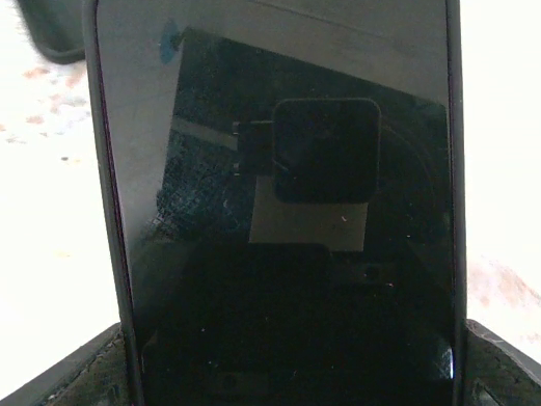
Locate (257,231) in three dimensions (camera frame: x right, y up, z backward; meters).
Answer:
(-0.003, -0.006, -0.082)

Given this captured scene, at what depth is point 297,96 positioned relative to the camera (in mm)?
77

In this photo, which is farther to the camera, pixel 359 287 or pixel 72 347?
pixel 72 347

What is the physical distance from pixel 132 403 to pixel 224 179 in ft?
0.176

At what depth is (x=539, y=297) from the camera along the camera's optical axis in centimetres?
25.6

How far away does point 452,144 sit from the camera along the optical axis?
3.09 inches

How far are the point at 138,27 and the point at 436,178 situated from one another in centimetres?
6.5

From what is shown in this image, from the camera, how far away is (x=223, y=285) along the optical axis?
0.276 feet

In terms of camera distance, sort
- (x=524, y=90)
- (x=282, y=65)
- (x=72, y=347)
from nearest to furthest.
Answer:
(x=282, y=65)
(x=72, y=347)
(x=524, y=90)

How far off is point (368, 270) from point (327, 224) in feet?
0.042

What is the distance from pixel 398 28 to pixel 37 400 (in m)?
0.086

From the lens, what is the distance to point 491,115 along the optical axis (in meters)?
0.271

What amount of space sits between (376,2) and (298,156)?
0.104 ft

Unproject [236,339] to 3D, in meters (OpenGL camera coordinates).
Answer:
(-0.007, -0.029, -0.086)

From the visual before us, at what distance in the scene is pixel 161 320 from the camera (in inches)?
3.38

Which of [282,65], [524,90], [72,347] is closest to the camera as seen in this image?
[282,65]

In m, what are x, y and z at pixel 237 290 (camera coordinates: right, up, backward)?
(-0.007, -0.018, -0.084)

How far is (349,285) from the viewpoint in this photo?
3.26 inches

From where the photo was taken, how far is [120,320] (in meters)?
0.088

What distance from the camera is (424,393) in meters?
0.085

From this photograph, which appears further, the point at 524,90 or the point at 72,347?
the point at 524,90

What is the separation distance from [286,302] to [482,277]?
0.697 ft
